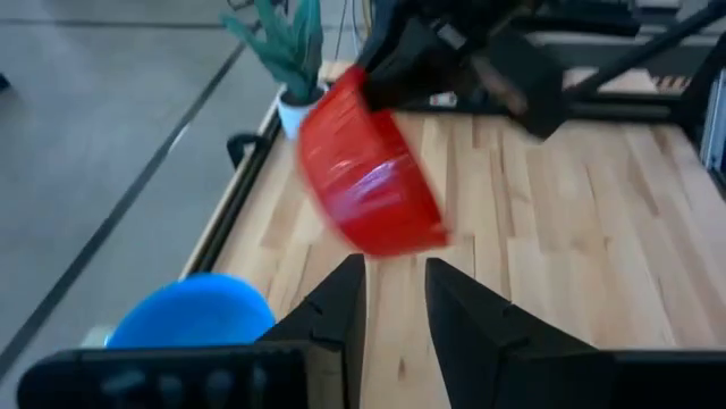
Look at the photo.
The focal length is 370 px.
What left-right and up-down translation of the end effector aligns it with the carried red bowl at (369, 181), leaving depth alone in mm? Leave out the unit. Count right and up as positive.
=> (-9, 9)
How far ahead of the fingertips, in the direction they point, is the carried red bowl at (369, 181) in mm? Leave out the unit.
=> 67
